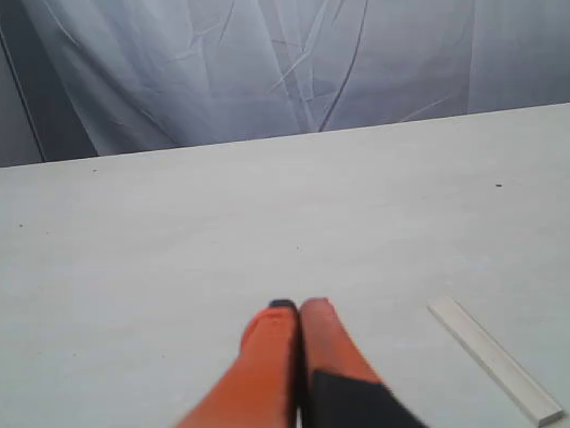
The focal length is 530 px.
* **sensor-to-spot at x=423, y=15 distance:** 76.4cm
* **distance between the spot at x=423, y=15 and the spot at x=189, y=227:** 48.8cm
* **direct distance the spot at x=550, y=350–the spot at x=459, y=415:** 8.4cm
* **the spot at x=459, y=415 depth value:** 31.4cm
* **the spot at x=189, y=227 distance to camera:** 51.7cm
